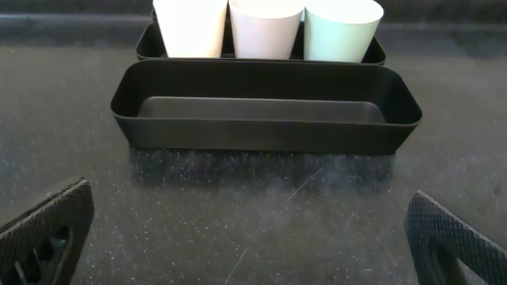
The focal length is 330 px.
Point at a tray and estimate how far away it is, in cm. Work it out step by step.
Position in the image: (264, 130)
Edges: (111, 101), (419, 111)
Apparent size = sqrt((419 - 111)^2 + (111 - 101)^2) = 308 px
Actual size: about 26.4 cm
Distance from the camera = focal length * actual size / apparent size = 330 * 26.4 / 308 = 28.3 cm
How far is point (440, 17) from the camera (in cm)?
47.5
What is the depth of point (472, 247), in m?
0.07
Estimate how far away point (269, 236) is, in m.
0.23
